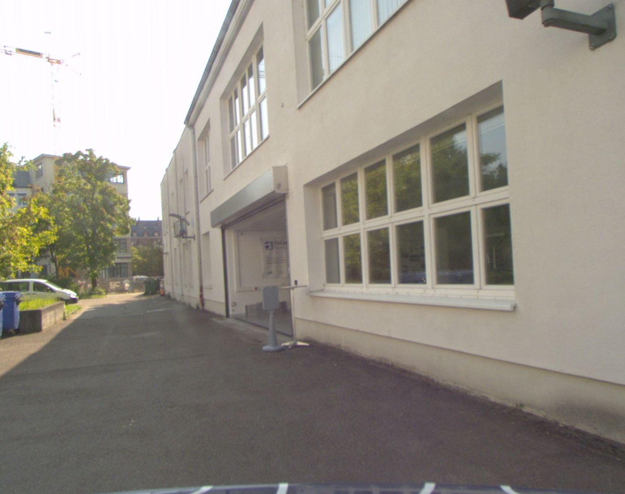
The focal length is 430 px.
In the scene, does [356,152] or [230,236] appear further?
[230,236]

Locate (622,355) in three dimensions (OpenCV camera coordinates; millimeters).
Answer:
(2194, 779, 3217)

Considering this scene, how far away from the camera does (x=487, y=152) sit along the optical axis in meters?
5.71

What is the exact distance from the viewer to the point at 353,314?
6.87 m

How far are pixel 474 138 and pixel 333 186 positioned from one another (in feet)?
11.2

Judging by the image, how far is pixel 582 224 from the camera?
3.50 meters

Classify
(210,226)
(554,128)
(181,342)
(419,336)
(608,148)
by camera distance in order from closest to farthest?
(608,148) < (554,128) < (419,336) < (181,342) < (210,226)

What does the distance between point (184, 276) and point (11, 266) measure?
8.57 metres

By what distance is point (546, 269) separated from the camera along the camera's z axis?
12.4ft

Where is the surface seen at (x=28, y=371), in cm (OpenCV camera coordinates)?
(-535, 234, 768)

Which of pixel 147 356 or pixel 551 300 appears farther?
pixel 147 356

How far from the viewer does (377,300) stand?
6731mm

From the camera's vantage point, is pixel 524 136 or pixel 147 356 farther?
pixel 147 356

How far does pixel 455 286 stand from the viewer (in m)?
10.2

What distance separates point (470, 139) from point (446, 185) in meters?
3.04

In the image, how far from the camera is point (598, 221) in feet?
11.1

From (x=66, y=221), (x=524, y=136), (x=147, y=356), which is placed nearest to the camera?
(x=524, y=136)

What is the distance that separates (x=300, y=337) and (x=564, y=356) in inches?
230

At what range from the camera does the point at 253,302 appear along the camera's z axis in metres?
15.3

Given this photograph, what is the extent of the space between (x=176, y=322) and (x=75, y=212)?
32627mm

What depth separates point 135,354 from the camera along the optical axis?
919 centimetres

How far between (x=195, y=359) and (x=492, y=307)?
18.5 feet

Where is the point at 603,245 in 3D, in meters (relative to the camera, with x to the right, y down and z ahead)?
(2.13, 0.00, 3.36)
